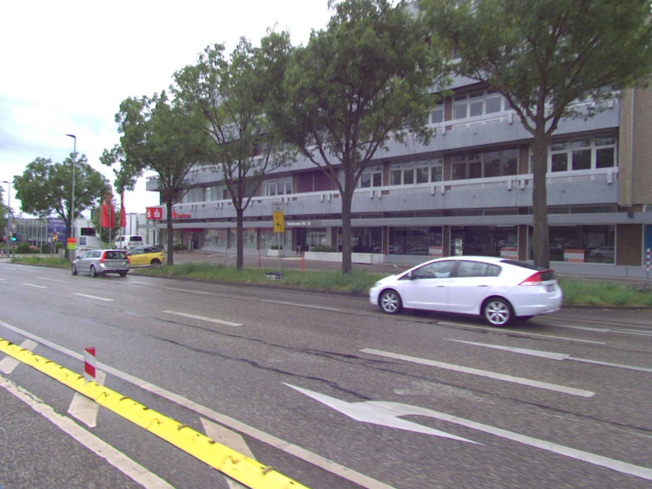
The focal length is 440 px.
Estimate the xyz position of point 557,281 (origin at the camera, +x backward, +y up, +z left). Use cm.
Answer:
(-842, -66, -432)

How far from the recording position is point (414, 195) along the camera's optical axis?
30.8 m

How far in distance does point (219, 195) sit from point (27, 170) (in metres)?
19.4

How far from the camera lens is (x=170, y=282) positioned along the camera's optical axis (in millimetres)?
22852

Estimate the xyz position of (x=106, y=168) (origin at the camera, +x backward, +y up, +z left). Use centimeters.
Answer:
(-2329, 399, 1188)

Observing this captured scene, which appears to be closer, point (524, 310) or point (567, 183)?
point (524, 310)

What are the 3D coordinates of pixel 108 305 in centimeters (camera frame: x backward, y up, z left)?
(-1188, -163, 597)

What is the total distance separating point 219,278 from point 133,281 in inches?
209

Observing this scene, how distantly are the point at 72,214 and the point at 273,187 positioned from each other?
744 inches

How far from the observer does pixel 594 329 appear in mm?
9032

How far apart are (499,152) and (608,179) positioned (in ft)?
20.2

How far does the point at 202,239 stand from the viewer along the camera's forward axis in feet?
165

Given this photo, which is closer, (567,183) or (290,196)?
(567,183)

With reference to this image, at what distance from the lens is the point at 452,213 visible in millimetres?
30293

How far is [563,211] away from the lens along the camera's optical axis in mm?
25961

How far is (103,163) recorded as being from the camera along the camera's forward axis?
23427 mm

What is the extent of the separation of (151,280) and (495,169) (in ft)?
84.6

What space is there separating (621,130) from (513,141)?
17.4 ft

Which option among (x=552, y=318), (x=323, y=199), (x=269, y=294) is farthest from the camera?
(x=323, y=199)

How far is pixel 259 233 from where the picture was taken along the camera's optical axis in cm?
4349

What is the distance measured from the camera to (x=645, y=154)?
76.6 feet

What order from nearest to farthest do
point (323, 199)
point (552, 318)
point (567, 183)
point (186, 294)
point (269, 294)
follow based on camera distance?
point (552, 318) < point (186, 294) < point (269, 294) < point (567, 183) < point (323, 199)

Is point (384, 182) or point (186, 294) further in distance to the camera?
point (384, 182)
